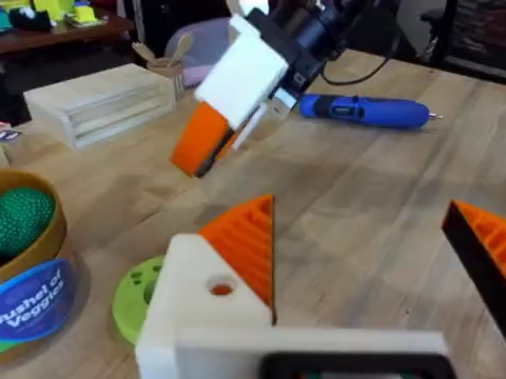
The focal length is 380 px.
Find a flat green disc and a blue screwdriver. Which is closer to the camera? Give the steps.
Flat green disc: at (136, 300), depth ≈ 31.8 cm
Blue screwdriver: at (362, 108), depth ≈ 61.4 cm
Comparison: 31.8 < 61.4
Closer to the camera: flat green disc
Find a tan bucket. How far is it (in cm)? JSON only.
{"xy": [20, 306], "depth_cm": 26.1}
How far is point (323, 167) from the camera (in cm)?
52.7
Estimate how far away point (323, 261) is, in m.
0.39
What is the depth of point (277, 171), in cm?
51.8
